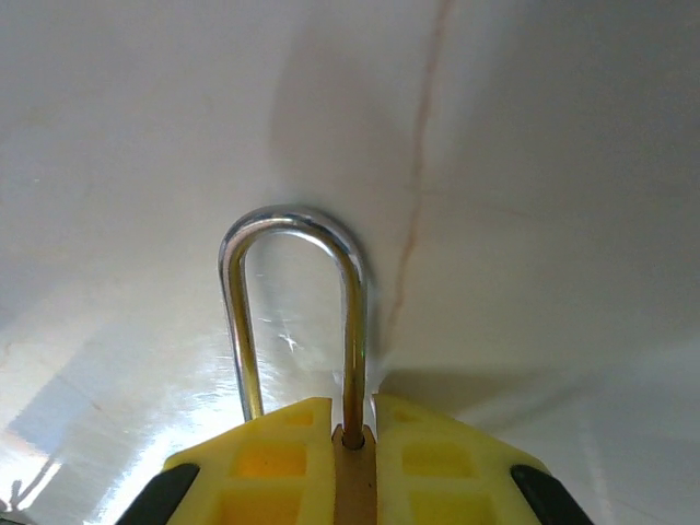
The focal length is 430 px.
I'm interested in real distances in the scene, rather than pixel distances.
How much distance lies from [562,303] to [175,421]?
12.3 centimetres

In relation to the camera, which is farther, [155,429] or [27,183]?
[155,429]

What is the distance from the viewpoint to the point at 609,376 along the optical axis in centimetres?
6.8

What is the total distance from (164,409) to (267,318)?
71mm

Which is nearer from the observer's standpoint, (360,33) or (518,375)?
(360,33)

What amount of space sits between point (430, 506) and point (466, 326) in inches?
1.07

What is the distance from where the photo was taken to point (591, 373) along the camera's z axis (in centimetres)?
6.9

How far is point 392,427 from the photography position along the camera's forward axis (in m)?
0.075

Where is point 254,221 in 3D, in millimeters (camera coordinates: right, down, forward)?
(-15, -6, 68)

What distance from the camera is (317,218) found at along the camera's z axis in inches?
2.55

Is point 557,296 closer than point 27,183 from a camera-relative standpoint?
Yes

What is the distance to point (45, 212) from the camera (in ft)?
0.285

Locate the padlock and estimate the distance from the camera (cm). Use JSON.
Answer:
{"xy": [353, 476], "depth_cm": 7.7}

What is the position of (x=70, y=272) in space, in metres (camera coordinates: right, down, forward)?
(-0.064, 0.003, 0.099)

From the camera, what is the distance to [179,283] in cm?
8.8

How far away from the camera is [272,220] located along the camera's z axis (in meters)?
0.067

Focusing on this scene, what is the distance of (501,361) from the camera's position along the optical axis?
7.3 cm

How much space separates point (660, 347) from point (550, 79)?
4.3 cm
